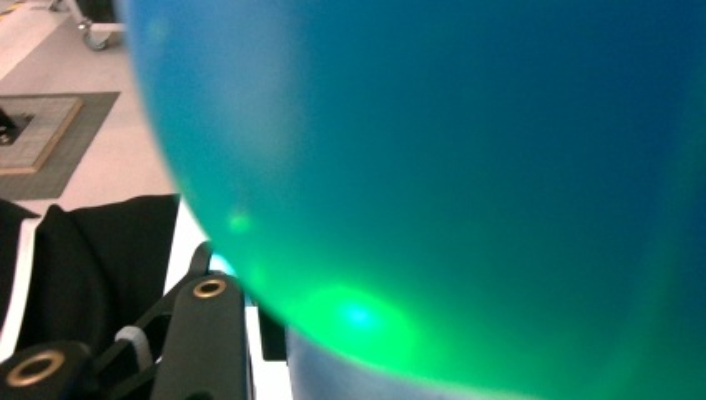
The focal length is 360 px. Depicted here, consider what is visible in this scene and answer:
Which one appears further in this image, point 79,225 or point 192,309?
point 79,225

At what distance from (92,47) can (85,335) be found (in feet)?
7.466

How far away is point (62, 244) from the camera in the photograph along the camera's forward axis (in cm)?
33.0

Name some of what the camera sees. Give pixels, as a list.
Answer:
- bottle [467, 167]

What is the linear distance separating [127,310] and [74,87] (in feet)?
6.263

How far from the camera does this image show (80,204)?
3.960ft

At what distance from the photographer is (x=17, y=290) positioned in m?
0.298

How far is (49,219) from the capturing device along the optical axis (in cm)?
35.1

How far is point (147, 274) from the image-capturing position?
0.328m

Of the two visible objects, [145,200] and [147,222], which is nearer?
[147,222]

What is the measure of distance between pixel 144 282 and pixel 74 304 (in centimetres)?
5.2

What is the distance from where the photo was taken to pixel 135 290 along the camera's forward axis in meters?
0.315

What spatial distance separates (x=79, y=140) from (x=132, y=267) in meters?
1.455

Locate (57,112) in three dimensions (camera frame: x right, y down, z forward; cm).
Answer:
(-128.5, -37.9, 156.4)

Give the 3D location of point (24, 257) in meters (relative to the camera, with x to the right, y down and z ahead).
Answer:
(-0.291, 0.051, 0.318)

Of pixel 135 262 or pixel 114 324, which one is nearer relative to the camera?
pixel 114 324

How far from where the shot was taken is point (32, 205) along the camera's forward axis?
1.194 metres

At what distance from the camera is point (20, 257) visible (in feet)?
1.046
